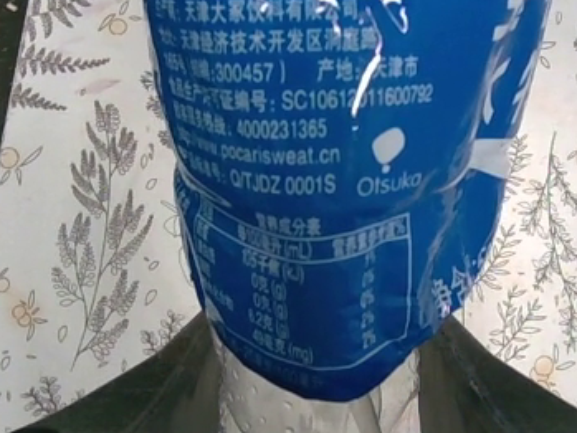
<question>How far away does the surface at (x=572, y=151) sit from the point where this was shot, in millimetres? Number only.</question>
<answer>307</answer>
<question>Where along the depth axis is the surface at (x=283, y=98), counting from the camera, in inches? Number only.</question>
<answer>2.6</answer>
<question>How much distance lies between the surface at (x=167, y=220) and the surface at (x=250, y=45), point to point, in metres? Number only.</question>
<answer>0.218</answer>
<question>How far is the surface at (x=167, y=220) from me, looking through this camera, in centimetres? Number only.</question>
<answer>27.7</answer>
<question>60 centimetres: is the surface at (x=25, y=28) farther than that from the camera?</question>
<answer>No.</answer>
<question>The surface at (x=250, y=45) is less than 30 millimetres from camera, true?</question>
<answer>No.</answer>
